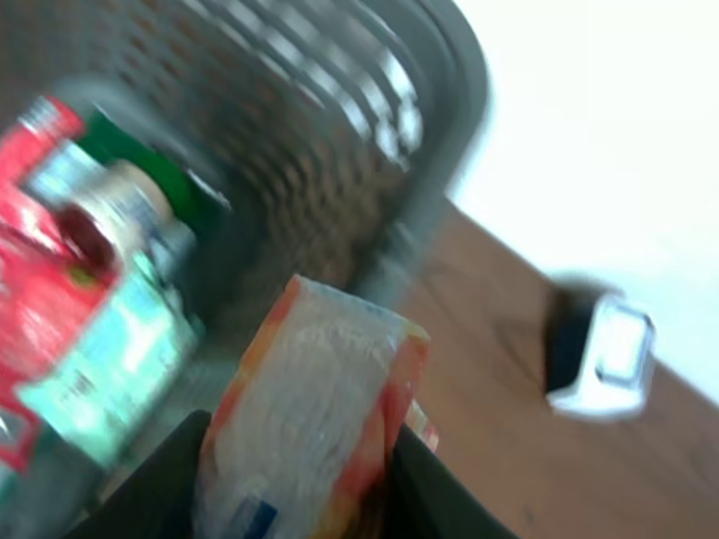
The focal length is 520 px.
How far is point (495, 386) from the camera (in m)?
0.573
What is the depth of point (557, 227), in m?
0.580
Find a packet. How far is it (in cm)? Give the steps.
Position in the image: (302, 436)
Opposite edges: (224, 397), (387, 461)
Apparent size = √((387 - 224)² + (461 - 397)²) = 175 px
Actual size ≈ 2.6 cm
Depth = focal length · actual size / apparent size = 520 · 2.6 / 175 = 7.7 cm
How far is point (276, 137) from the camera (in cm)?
42.2
